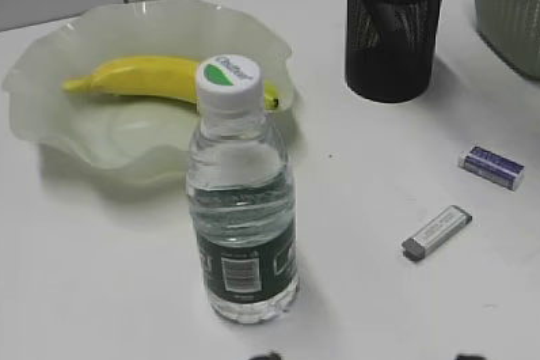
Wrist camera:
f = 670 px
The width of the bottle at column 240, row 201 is 5 cm.
